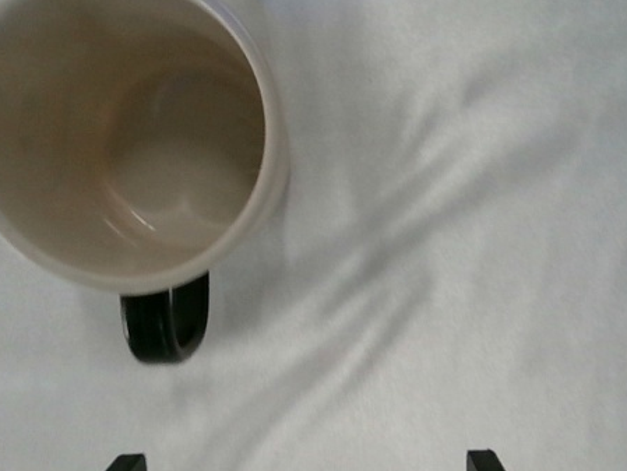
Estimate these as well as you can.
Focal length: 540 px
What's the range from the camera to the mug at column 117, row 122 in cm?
23.5

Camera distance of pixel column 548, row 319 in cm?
24.0

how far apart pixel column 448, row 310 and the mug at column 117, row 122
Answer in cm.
16.5

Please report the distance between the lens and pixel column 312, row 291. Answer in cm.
24.2

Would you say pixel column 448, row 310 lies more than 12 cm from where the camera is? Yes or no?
Yes.

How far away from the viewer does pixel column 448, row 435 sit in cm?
24.4

